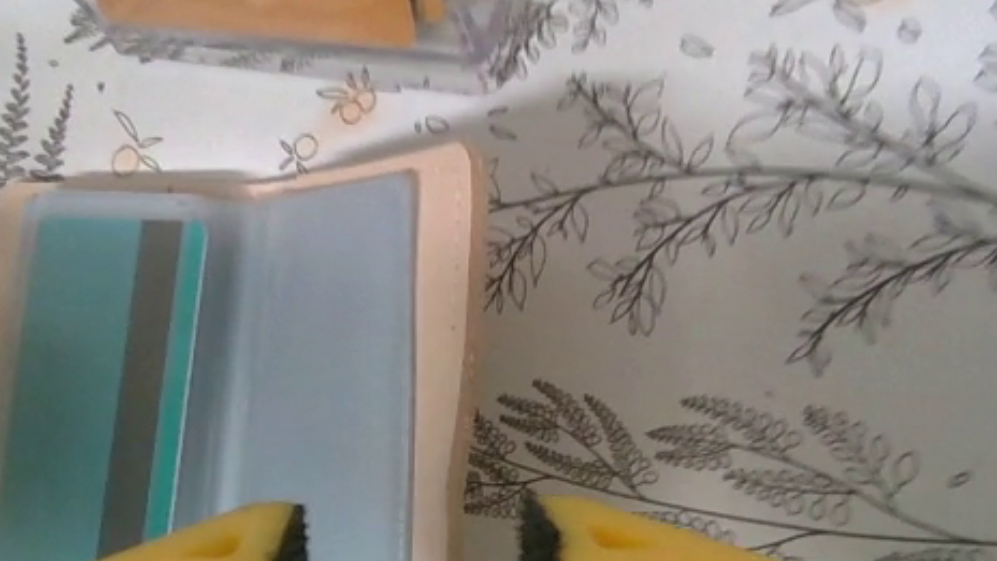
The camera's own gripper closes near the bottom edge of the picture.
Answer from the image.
Is the gripper lined up with the teal credit card at (114,282) to within 3 cm? Return a boolean.
False
Looking down the gripper's axis, how far ahead of the tips is the teal credit card at (114,282)? Reply in plain English.
Moving straight along its axis, the tool tip reaches the level of the teal credit card at (114,282) after 9.3 cm.
